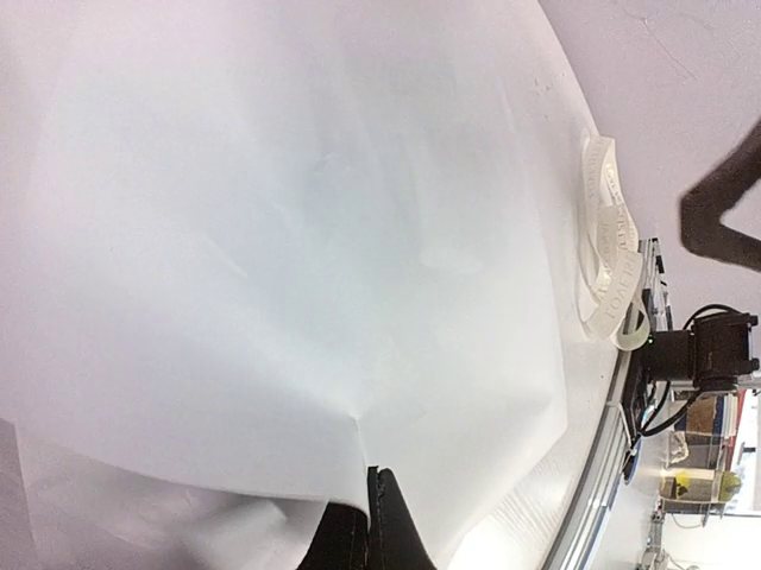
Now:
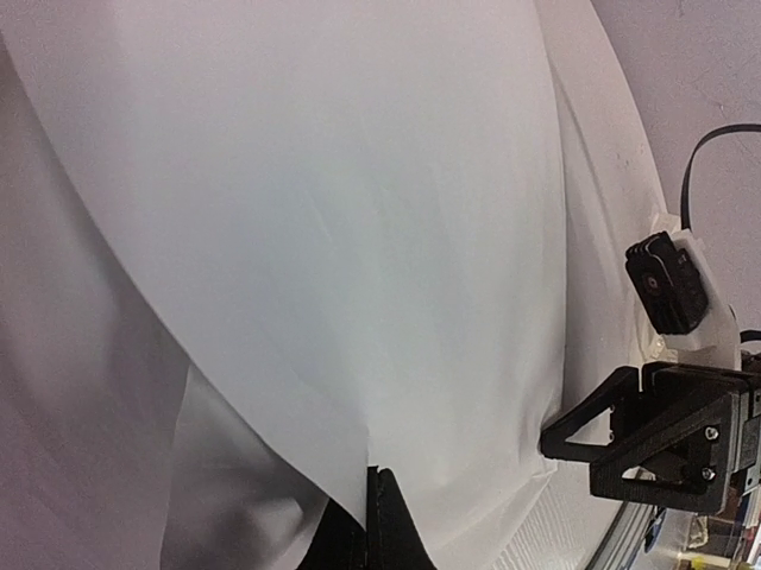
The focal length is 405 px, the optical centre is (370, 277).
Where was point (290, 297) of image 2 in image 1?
[144, 320]
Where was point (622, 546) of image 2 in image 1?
[600, 485]
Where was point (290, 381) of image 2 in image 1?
[165, 413]
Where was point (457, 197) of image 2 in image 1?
[334, 159]
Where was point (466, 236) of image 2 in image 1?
[353, 202]
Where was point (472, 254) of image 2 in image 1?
[363, 221]
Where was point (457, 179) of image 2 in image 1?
[332, 138]
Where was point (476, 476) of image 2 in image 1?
[413, 463]
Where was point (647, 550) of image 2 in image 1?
[627, 481]
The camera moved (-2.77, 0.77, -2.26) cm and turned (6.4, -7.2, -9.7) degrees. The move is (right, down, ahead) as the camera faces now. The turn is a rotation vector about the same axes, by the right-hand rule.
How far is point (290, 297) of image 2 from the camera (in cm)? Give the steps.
Same point in image 1: (144, 320)
Lens distortion: too large to triangulate
Depth: about 13.3 cm
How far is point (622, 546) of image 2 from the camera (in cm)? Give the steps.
Same point in image 1: (600, 485)
Lens distortion: too large to triangulate
Depth: about 28.3 cm
